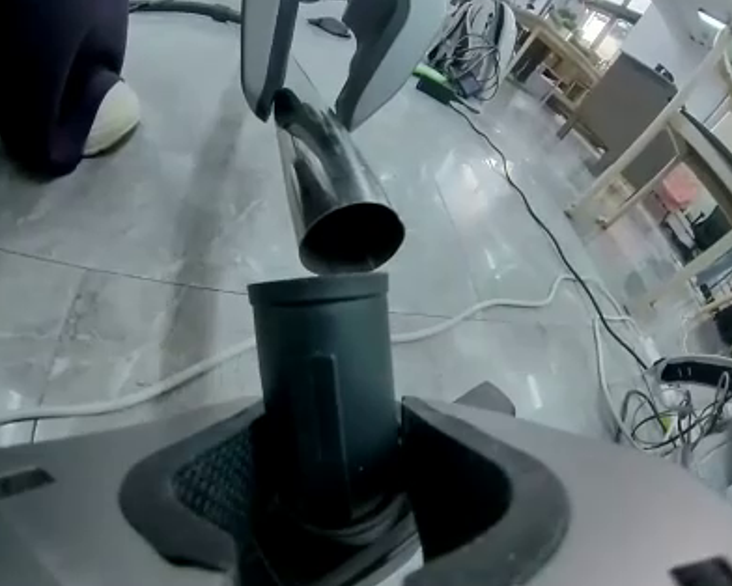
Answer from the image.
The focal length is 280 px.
line length the spot at pixel x=417, y=305 to the collar at x=323, y=383 - 22.2 cm
the spot at pixel x=370, y=124 distance to camera - 47.3 cm
nearer of the spot at pixel x=124, y=116 and the collar at x=323, y=383 - The collar at x=323, y=383
the spot at pixel x=460, y=183 z distance from camera - 48.8 cm
